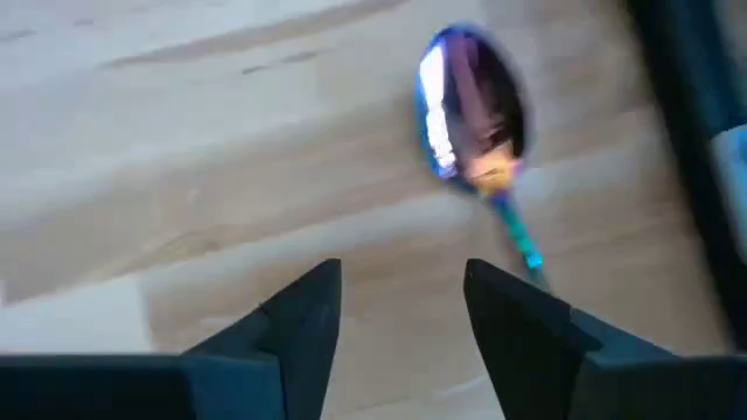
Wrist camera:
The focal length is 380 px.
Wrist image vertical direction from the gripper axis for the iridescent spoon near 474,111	Up
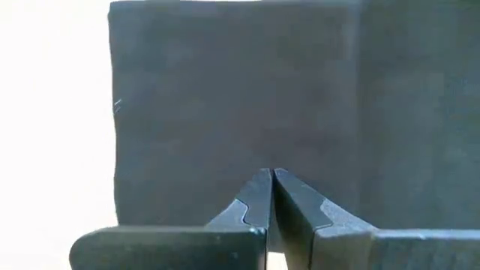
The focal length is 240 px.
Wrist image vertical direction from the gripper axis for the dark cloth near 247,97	Up
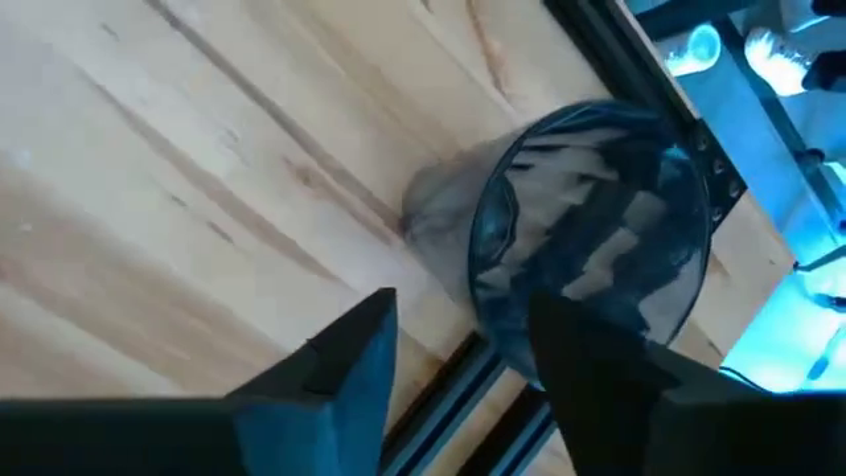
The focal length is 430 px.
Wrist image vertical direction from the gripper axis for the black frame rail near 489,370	Down
